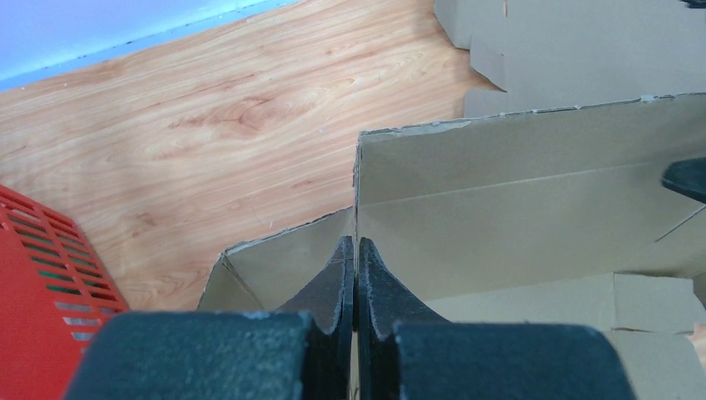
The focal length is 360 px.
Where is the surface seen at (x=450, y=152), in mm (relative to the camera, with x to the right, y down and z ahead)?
(38, -21, 148)

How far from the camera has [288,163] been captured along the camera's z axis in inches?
16.67

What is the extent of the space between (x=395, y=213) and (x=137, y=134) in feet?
1.31

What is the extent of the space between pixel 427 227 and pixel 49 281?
1.005 feet

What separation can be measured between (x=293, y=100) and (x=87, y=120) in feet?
0.86

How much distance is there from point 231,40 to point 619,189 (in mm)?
472

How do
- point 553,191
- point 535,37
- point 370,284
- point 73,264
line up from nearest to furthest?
point 370,284 → point 553,191 → point 73,264 → point 535,37

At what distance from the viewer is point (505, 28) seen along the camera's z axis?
46.7cm

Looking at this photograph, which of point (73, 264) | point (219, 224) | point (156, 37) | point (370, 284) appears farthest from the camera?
point (156, 37)

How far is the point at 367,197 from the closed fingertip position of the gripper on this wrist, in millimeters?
29

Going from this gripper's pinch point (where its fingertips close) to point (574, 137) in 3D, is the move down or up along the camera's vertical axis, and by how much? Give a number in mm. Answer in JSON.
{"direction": "up", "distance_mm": 45}

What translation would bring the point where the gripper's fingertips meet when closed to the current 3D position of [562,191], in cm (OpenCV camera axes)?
(10.9, -2.4, 3.9)

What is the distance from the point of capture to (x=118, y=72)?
18.52 inches

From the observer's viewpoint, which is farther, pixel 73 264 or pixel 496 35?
pixel 496 35

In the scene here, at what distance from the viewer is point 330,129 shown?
43.4 centimetres

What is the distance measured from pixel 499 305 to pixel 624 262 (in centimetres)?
10.9

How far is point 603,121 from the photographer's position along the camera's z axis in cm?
14.4

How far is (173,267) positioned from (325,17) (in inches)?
14.49

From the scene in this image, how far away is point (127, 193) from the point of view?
42.0cm

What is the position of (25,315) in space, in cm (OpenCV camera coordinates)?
(-22.3, 7.5, 23.8)

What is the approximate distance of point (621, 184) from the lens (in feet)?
0.62

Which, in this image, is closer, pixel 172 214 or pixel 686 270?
pixel 686 270

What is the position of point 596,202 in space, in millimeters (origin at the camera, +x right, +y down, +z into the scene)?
(136, 0, 204)

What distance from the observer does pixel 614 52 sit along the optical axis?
450 mm

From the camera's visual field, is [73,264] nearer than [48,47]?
Yes

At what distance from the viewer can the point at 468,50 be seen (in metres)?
0.46

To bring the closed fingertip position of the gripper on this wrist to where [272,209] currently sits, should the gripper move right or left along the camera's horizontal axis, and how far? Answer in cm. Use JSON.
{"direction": "left", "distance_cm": 9.7}
